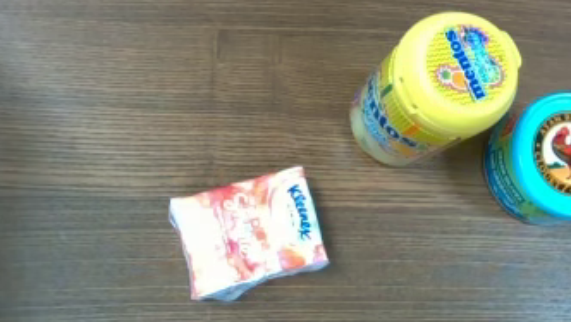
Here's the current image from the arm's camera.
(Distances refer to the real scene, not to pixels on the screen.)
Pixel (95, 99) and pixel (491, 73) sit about 20.5 centimeters from each other.
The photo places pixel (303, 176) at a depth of 29.3 centimeters.
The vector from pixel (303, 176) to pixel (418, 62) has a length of 8.3 centimeters.
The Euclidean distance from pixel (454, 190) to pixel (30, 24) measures 26.3 centimeters.
